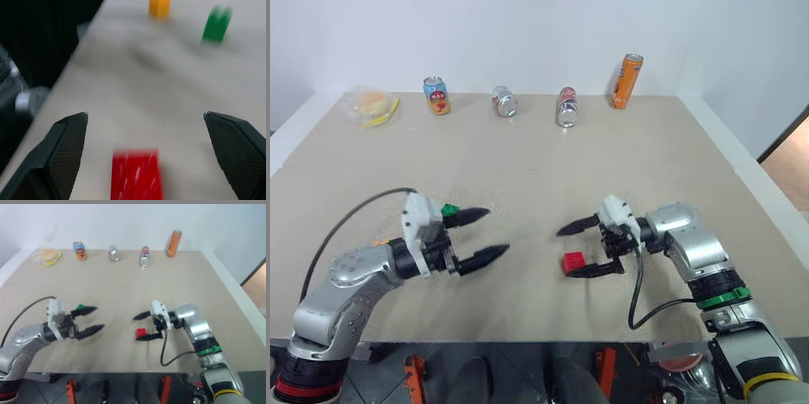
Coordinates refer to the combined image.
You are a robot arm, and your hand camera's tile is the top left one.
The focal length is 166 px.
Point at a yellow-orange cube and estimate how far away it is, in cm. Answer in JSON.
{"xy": [160, 8], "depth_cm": 31.4}
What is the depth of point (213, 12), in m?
0.237
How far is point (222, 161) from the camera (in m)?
0.083
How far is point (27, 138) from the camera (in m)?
0.162
